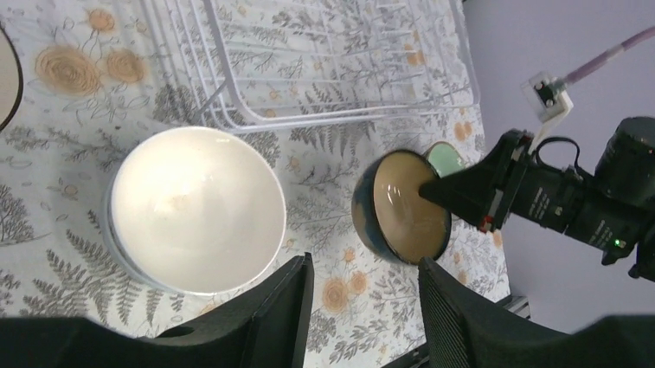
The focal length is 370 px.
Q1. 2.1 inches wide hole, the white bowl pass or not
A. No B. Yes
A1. A

